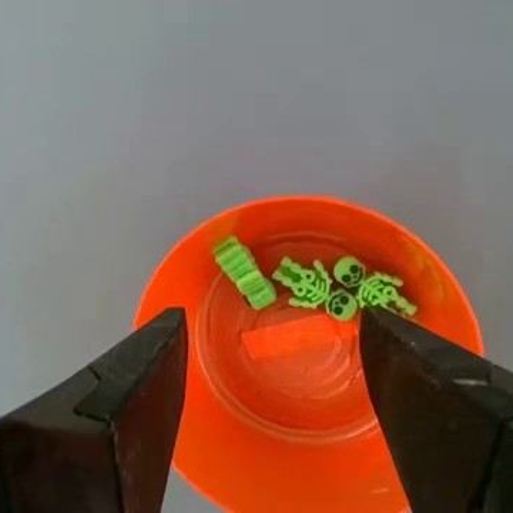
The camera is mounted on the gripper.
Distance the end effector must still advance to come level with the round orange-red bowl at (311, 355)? I'd say 7.4 centimeters.
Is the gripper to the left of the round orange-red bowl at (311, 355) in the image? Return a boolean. true
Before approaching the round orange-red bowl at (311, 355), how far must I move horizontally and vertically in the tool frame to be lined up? Shift 2.4 centimeters right and 5.4 centimeters down.
